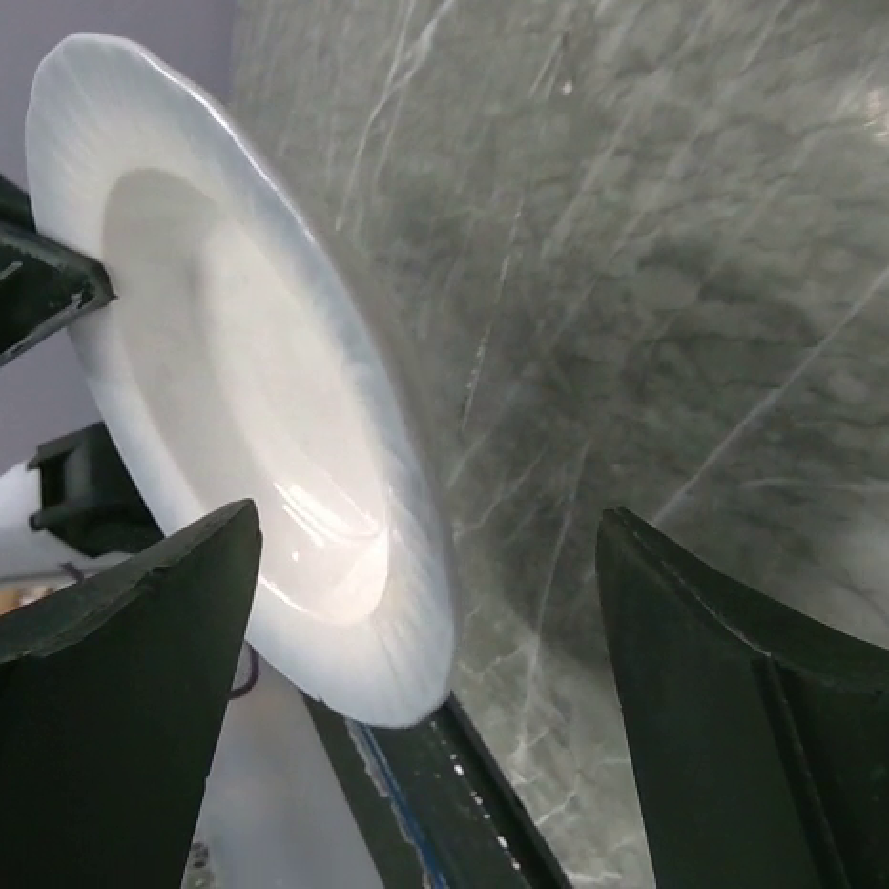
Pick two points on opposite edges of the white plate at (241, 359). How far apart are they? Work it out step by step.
Actual size ≈ 18.6 cm
Edges: (80, 34), (420, 715)
Size in the image = √((420 - 80)² + (715 - 34)²) = 761 px
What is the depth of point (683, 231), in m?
0.22
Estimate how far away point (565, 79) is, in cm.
26.8
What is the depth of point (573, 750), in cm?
27.0
